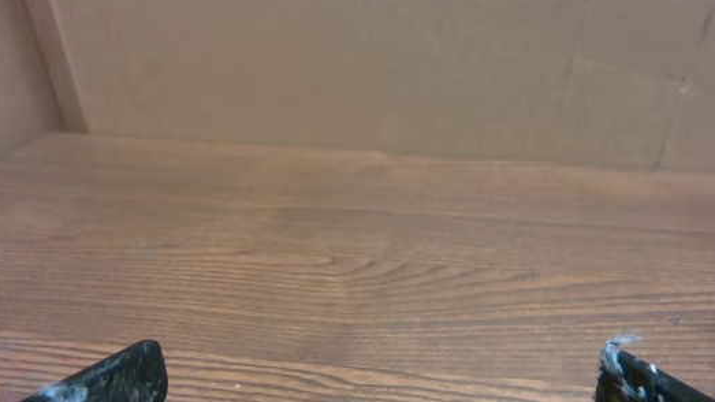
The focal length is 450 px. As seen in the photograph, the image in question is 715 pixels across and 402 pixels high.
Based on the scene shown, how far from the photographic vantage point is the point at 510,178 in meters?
0.543

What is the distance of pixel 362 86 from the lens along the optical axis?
1.903ft

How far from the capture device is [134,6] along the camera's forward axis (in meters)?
0.578

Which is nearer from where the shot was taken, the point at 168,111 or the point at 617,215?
the point at 617,215

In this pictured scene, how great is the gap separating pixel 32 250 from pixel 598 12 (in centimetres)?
63.7

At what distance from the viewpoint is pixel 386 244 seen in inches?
16.64

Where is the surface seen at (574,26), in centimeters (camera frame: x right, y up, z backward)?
(25.6, 20.5, -50.8)

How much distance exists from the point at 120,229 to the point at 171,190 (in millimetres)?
83

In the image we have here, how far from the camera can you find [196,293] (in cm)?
36.7

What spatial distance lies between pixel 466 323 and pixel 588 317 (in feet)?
0.317

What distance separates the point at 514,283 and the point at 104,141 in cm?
58.9

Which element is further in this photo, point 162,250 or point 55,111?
point 55,111

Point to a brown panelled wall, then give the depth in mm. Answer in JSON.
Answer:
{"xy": [358, 47], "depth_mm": 557}

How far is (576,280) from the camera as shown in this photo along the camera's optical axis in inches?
14.54

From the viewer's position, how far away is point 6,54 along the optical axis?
580mm

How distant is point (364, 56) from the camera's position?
0.561 metres

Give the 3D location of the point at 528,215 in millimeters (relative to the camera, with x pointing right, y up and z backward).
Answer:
(183, -15, -464)

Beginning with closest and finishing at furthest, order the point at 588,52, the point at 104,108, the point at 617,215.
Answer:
the point at 617,215 < the point at 588,52 < the point at 104,108
